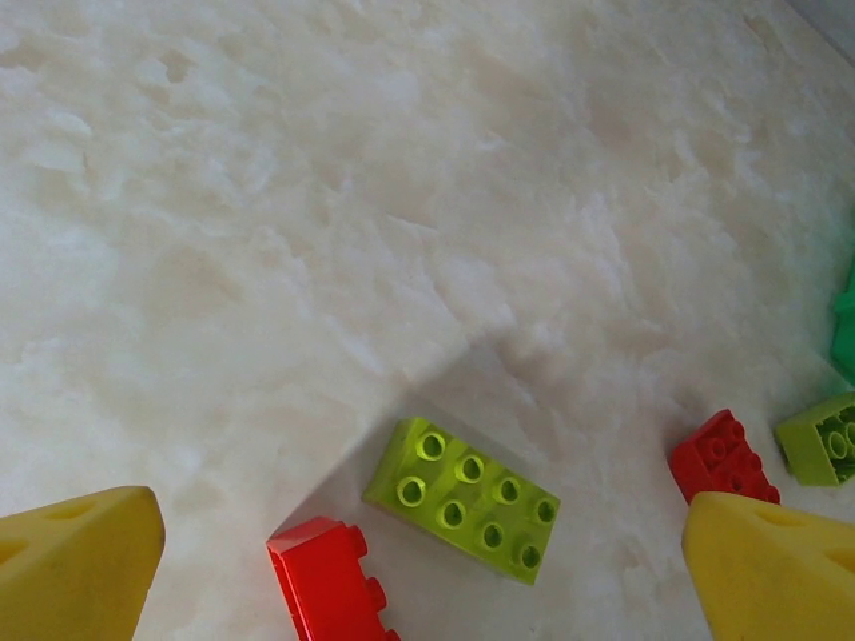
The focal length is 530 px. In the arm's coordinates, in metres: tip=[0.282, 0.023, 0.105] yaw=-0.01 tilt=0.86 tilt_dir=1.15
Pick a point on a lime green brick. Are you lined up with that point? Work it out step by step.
Lime green brick: at (434, 481)
Going straight down, the gripper lands at: (303, 506)
Gap right in the picture ≈ 0.039 m
Gap up in the picture ≈ 0.008 m
Picture right, in the arm's axes = (cos(yaw), sin(yaw)) = (cos(-0.01), sin(-0.01)) = (1.000, -0.010)
Picture up, in the arm's axes = (-sin(yaw), cos(yaw)) = (0.010, 1.000)
Move = gap right · picture right + gap up · picture up = 0.039 · (1.000, -0.010) + 0.008 · (0.010, 1.000) = (0.039, 0.008) m
Target = tip + move = (0.282, 0.023) + (0.039, 0.008) = (0.321, 0.031) m
Distance to move = √(0.039² + 0.008²) = 0.040 m
Lined up (within 0.02 m)? 0.040 ≥ 0.02, so no
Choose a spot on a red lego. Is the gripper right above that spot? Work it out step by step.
Red lego: at (714, 461)
Going straight down, the gripper lands at: (303, 506)
Gap right in the picture ≈ 0.169 m
Gap up in the picture ≈ 0.019 m
Picture right, in the arm's axes = (cos(yaw), sin(yaw)) = (cos(-0.01), sin(-0.01)) = (1.000, -0.010)
Picture up, in the arm's axes = (-sin(yaw), cos(yaw)) = (0.010, 1.000)
Move = gap right · picture right + gap up · picture up = 0.169 · (1.000, -0.010) + 0.019 · (0.010, 1.000) = (0.169, 0.017) m
Target = tip + move = (0.282, 0.023) + (0.169, 0.017) = (0.451, 0.040) m
Distance to move = √(0.169² + 0.017²) = 0.170 m
Lined up (within 0.02 m)? 0.170 ≥ 0.02, so no
